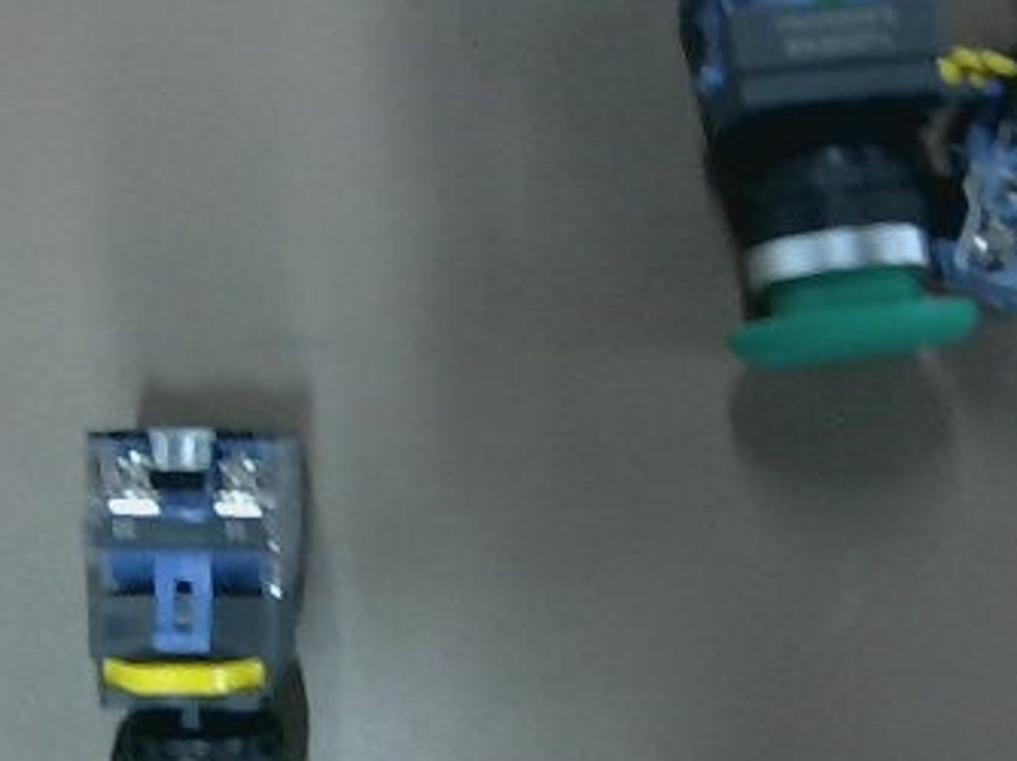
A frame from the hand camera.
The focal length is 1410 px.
**What would the green cap located at 844,315 measure tip to tip (cm)?**
The real-world length of the green cap located at 844,315 comes to approximately 3.7 cm.

**For my lab report, what is the width of the green cap located at 844,315 (cm)?**
To fit around the green cap located at 844,315, the fingers should spread 1.4 cm.

**Depth reading at the green cap located at 844,315 (cm)?**
The scene depth at the green cap located at 844,315 is 22.4 cm.

